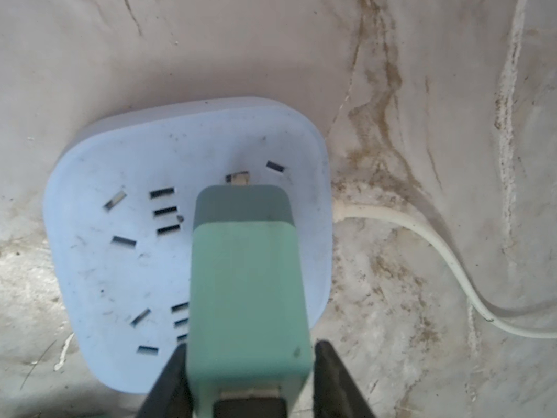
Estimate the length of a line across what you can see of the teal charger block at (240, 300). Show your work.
True span: about 2.6 cm
Opposite edges: (189, 307), (303, 293)
Span in pixels = sqrt((303 - 189)^2 + (307 - 293)^2) = 115 px
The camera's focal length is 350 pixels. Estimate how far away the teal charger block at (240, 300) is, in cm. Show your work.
Distance from the camera = focal length * true span / span in pixels = 350 * 2.6 / 115 = 7.9 cm
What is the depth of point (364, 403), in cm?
7.3
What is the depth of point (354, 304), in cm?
19.2
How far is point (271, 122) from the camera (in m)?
0.118
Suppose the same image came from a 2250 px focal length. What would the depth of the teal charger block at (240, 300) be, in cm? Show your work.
Distance from the camera = focal length * true span / span in pixels = 2250 * 2.6 / 115 = 50.9 cm
